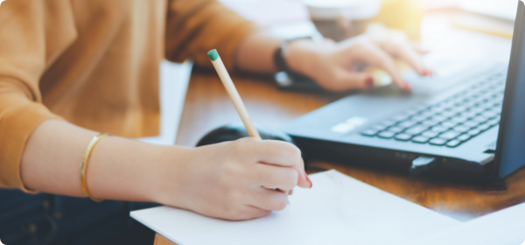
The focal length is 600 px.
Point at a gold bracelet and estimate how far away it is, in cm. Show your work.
Pixel: (86, 165)
Endpoints: (85, 194), (94, 136)
Span in pixels = √((94 − 85)² + (194 − 136)²) = 59 px
True span ≈ 5.9 cm
Distance = focal length × true span ÷ span in pixels = 600 × 5.9 ÷ 59 = 60.0 cm
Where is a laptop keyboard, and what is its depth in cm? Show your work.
Pixel: (448, 115)
Endpoints: (362, 135), (502, 98)
Span in pixels = √((502 − 362)² + (135 − 98)²) = 145 px
True span ≈ 16.1 cm
Distance = focal length × true span ÷ span in pixels = 600 × 16.1 ÷ 145 = 66.6 cm
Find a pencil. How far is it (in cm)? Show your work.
Pixel: (233, 93)
Endpoints: (210, 50), (256, 137)
Span in pixels = √((256 − 210)² + (137 − 50)²) = 98 px
True span ≈ 9.0 cm
Distance = focal length × true span ÷ span in pixels = 600 × 9.0 ÷ 98 = 55.1 cm
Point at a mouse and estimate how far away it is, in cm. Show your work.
Pixel: (241, 133)
Endpoints: (197, 143), (289, 136)
Span in pixels = √((289 − 197)² + (143 − 136)²) = 92 px
True span ≈ 9.6 cm
Distance = focal length × true span ÷ span in pixels = 600 × 9.6 ÷ 92 = 62.6 cm
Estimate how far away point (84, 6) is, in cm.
80.7
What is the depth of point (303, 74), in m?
0.960
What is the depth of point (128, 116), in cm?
95.7
